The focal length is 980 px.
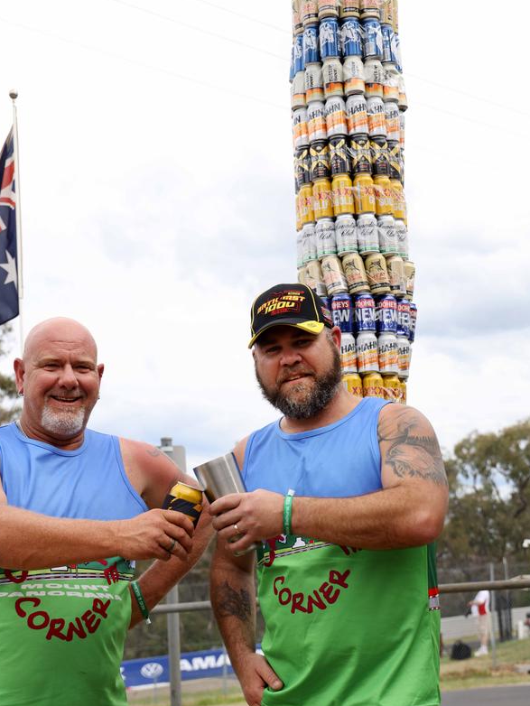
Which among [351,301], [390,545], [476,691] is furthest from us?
[476,691]

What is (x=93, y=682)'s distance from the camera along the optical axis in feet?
8.57

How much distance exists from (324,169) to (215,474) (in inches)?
95.0

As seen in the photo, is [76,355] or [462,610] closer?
[76,355]

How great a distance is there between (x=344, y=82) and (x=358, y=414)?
2.37 m

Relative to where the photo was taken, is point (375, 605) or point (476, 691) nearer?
point (375, 605)

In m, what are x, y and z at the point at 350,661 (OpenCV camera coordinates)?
(0.22, 0.79, 2.49)

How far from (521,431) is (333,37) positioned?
1459 inches

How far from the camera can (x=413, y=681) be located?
2475mm

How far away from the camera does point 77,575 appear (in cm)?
263

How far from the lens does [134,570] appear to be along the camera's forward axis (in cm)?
294

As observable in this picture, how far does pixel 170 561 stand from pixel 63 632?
539 mm

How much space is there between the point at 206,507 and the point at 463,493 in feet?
125

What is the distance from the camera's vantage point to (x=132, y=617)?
9.85ft

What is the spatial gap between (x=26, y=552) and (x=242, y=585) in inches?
31.5

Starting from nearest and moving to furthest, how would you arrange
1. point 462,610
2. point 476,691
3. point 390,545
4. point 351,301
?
point 390,545 → point 351,301 → point 476,691 → point 462,610

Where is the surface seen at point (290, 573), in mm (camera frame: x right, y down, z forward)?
(68, 590, 2602)

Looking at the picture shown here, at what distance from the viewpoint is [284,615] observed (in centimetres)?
259

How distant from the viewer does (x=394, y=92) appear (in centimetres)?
472

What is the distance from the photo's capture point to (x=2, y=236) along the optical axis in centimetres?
712

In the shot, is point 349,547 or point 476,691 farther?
point 476,691

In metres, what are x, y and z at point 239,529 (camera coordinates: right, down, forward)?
(-0.06, 0.44, 2.41)

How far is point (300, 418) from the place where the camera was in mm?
2758
